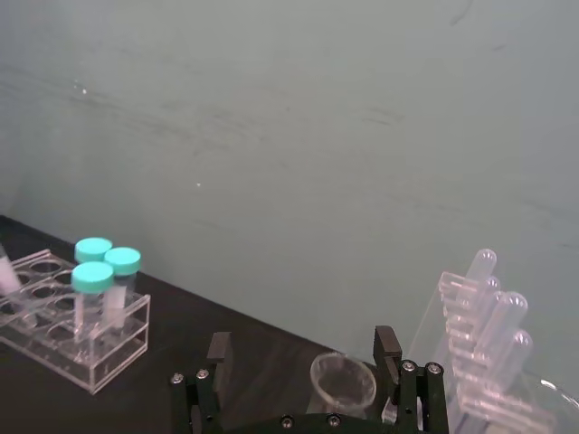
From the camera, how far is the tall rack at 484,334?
I'd estimate 22.1 cm.
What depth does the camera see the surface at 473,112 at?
Somewhere near 55.7 cm.
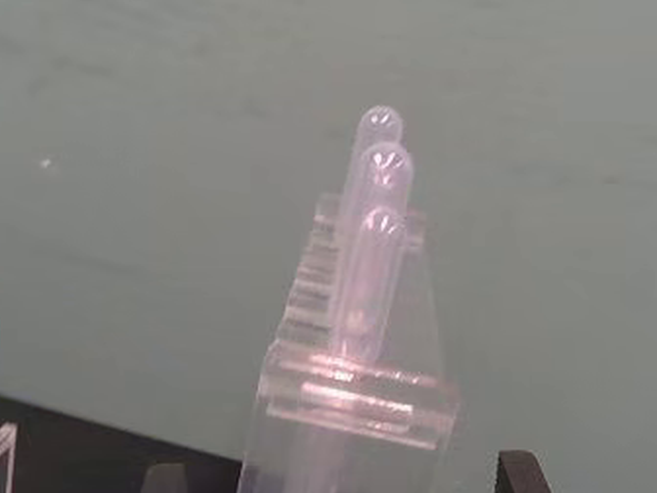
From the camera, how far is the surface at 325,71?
I'd estimate 63.0 cm.
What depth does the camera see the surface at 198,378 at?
Somewhere near 74.9 cm.
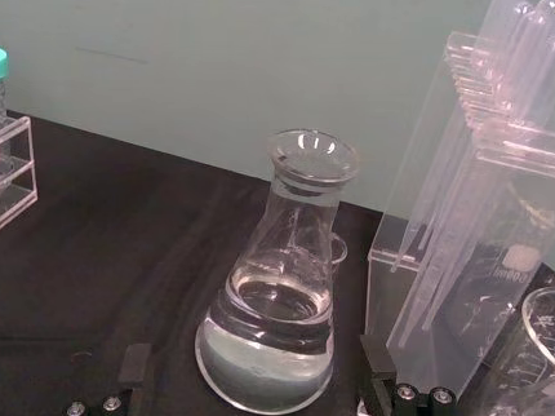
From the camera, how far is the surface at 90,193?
I'd estimate 42.7 cm.
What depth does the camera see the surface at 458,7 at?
Somewhere near 61.3 cm.
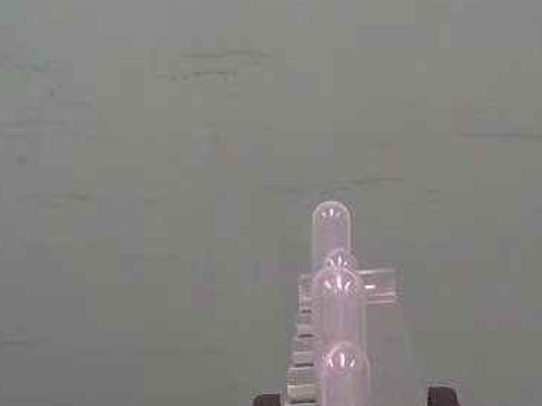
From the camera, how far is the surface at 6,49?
I'd estimate 60.6 cm.
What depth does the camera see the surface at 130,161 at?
Somewhere near 62.0 cm.
